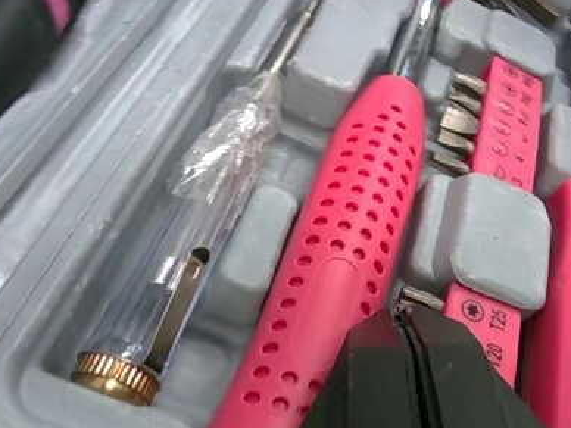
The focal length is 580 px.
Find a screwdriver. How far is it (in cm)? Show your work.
Position in the image: (333, 280)
Opposite edges: (296, 225), (393, 267)
Apparent size = sqrt((393 - 296)**2 + (267 - 225)**2) = 106 px
Real size ~ 2.0 cm
Depth = focal length * real size / apparent size = 580 * 2.0 / 106 = 10.9 cm
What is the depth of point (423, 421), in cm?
6.7
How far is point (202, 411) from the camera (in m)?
0.10
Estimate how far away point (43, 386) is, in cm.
7.9
